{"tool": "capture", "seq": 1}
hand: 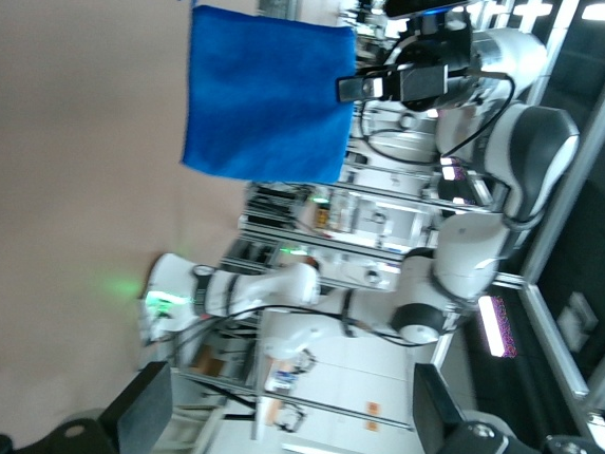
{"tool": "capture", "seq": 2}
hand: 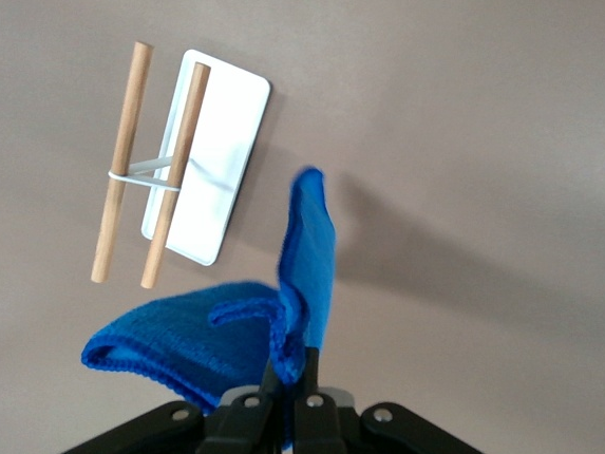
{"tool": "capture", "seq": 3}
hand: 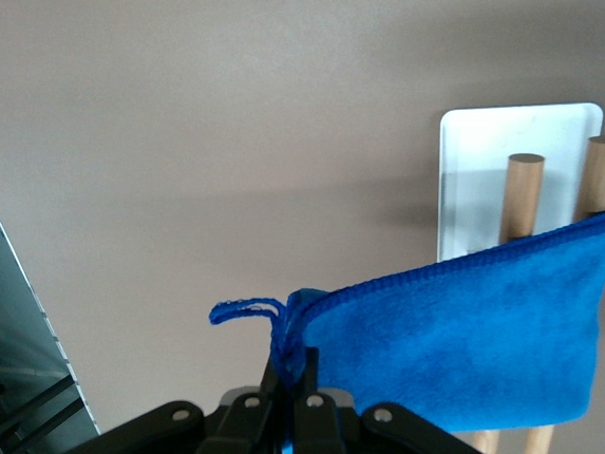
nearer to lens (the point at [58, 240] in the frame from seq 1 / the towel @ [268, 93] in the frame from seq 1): the towel @ [268, 93] in the frame from seq 1
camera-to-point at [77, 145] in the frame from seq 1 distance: 65.6 centimetres
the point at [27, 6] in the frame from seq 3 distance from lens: 37.5 centimetres
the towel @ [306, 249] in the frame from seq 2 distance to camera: 17.1 centimetres
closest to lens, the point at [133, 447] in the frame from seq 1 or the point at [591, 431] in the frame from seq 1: the point at [133, 447] in the frame from seq 1
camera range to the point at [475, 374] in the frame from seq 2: 48.1 centimetres
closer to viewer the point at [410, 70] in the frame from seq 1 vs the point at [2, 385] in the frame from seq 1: the point at [410, 70] in the frame from seq 1
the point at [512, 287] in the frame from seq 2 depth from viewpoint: 44.4 centimetres
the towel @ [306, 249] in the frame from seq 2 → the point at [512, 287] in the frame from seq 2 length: 36.4 centimetres
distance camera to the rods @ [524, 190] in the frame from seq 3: 18.2 centimetres
